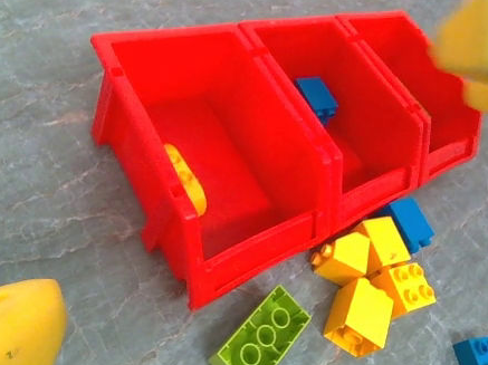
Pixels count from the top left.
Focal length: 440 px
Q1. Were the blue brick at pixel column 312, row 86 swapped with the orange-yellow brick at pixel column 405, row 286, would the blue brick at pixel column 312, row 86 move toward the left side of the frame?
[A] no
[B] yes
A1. A

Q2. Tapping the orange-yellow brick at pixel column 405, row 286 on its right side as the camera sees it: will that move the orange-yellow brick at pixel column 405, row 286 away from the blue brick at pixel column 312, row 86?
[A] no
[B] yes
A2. A

